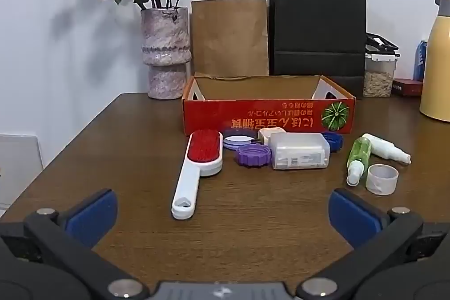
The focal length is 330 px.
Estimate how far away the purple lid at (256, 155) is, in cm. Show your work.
True span ≈ 5.2 cm
Edge pixels: (236, 155), (271, 155)
Span in the image = 271 - 236 = 35 px
Distance = focal length × true span / span in the image = 330 × 5.2 / 35 = 49.0 cm
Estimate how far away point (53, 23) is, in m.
0.922
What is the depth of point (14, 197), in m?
1.086
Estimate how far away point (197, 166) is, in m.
0.458
